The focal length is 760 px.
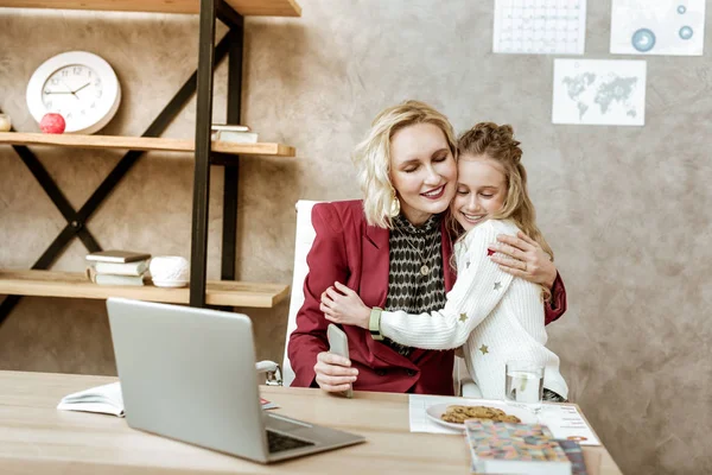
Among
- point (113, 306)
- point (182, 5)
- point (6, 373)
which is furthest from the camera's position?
point (182, 5)

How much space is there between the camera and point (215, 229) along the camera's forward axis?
278cm

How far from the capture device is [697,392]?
2.68 m

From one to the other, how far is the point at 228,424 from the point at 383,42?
6.23 ft

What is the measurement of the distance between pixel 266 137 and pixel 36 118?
0.82 meters

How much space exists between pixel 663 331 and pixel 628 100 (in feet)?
2.68

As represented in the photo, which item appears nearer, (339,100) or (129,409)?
(129,409)

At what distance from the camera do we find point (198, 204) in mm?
2355

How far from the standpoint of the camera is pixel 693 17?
2.62 meters

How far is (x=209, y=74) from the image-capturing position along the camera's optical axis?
7.64 feet

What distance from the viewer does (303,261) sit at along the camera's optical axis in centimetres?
205

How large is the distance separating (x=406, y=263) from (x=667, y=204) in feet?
4.15

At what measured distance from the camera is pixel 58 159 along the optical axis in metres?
2.80

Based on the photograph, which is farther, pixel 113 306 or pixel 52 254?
pixel 52 254

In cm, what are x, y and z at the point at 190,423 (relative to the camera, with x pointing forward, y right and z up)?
(111, -24, -27)

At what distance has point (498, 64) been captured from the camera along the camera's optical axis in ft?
8.71

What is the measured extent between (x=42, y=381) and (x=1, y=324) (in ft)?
5.19

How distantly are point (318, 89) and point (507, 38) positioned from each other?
0.68 metres

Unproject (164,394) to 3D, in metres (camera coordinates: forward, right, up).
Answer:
(1.13, -0.28, -0.23)

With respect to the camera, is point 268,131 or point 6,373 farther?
point 268,131

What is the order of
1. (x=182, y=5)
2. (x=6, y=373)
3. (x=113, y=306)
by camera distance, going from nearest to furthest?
1. (x=113, y=306)
2. (x=6, y=373)
3. (x=182, y=5)

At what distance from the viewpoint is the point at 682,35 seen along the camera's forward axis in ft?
8.60

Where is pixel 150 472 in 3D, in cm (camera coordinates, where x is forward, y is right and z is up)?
(103, -28, -32)
